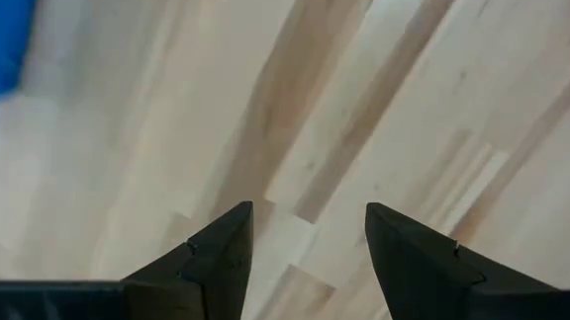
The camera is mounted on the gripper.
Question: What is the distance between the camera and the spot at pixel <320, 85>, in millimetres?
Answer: It's 230 millimetres away.

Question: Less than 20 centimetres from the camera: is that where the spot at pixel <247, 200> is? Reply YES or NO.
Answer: NO.

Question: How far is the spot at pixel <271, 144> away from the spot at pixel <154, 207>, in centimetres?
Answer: Somewhere around 11.6 centimetres.

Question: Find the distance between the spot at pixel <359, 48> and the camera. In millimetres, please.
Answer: Maybe 221 millimetres.

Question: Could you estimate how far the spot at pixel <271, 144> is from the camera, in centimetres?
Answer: 24.4 centimetres, roughly.

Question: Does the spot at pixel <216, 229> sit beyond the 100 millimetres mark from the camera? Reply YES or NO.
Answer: NO.

